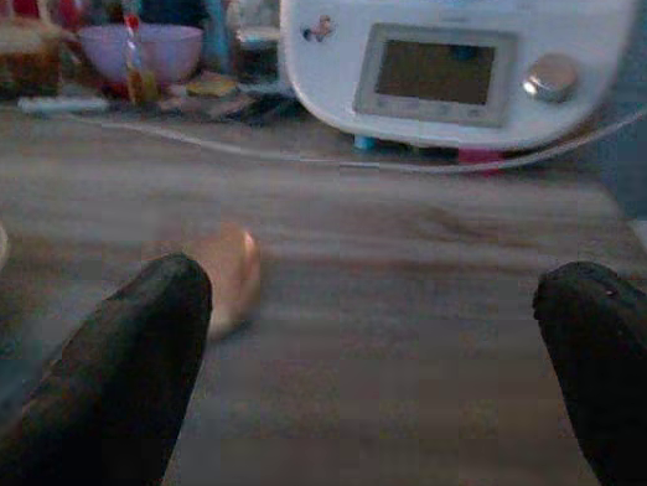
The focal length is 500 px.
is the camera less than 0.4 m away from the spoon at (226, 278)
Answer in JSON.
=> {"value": true}
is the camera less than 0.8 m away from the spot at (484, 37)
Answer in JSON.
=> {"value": true}
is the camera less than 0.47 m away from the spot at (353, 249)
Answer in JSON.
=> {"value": true}
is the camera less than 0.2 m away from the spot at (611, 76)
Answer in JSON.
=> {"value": false}
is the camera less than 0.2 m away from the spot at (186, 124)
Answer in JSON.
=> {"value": false}
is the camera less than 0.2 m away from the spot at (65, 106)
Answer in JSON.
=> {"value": false}
